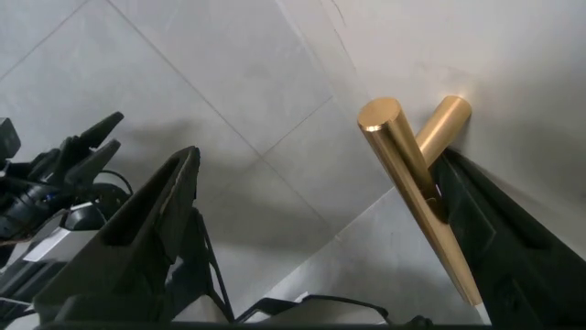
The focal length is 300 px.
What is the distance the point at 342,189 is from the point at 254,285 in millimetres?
422

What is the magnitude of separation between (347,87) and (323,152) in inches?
8.65

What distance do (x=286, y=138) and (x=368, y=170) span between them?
0.861ft

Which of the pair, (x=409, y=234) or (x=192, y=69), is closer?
(x=192, y=69)

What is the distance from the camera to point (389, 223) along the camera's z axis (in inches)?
32.66

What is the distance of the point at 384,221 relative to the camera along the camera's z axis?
2.764ft

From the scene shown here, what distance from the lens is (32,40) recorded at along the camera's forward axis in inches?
17.08

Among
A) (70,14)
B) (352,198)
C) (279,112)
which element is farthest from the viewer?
(352,198)

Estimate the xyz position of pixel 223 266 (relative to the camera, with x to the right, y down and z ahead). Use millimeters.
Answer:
(-191, 290, 847)

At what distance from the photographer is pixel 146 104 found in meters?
0.53

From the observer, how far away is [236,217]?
74.9 cm

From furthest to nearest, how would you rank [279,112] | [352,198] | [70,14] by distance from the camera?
[352,198] → [279,112] → [70,14]

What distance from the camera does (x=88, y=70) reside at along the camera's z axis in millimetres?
474

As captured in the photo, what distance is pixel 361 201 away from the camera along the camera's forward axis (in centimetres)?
84.9

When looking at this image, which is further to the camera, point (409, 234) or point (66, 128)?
point (409, 234)

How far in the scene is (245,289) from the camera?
0.93 metres

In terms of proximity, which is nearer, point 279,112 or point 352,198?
point 279,112

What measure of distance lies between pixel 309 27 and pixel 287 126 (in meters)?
0.21

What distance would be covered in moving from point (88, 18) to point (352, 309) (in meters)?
0.61

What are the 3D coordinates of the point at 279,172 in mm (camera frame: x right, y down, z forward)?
(-27, 21, 704)

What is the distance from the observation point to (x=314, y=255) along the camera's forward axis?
3.016 ft

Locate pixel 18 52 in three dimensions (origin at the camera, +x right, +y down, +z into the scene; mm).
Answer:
(-399, -162, 438)

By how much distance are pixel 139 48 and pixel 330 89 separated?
0.35 m
